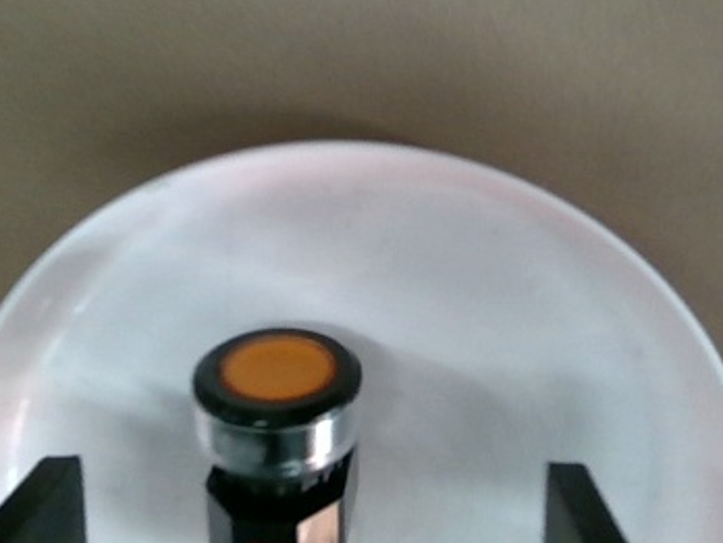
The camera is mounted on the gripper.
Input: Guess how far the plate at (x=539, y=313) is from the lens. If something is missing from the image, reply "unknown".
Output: 0.180 m
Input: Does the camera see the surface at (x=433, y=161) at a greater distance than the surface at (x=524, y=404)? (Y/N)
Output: N
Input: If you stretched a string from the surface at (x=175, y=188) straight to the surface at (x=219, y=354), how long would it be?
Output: 0.036 m
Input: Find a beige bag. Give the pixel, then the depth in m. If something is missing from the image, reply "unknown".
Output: unknown
